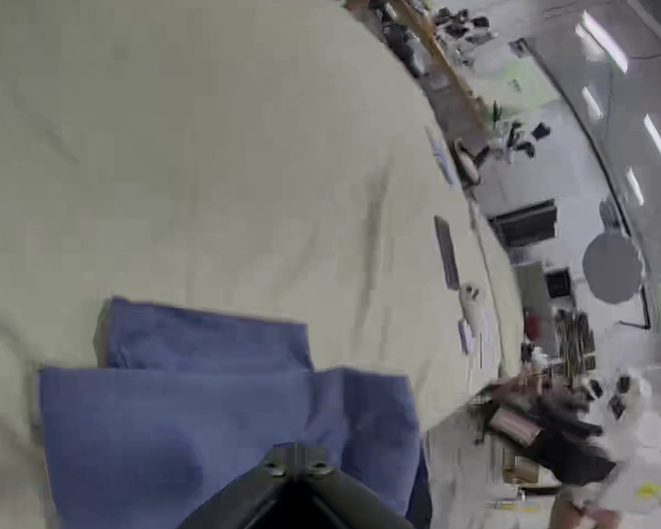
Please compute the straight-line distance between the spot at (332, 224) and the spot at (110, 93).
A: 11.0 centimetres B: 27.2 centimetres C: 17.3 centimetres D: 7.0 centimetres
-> B: 27.2 centimetres
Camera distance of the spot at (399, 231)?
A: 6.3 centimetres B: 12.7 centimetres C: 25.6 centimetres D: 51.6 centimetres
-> D: 51.6 centimetres
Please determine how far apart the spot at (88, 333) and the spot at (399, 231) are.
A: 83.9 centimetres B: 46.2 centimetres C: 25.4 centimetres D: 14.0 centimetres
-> B: 46.2 centimetres
